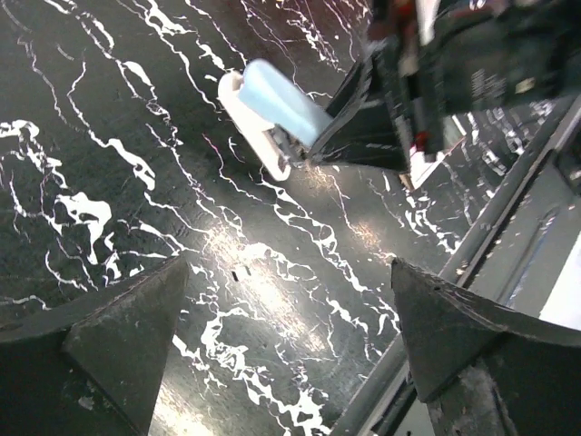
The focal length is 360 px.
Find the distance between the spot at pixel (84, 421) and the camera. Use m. 0.079 metres
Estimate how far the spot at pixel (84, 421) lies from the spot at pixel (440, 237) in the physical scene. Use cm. 41.7 centimetres
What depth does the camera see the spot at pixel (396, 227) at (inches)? 15.8 inches
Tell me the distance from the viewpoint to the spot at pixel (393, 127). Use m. 0.220 metres
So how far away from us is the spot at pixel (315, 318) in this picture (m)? 0.344 metres
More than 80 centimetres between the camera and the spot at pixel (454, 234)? No
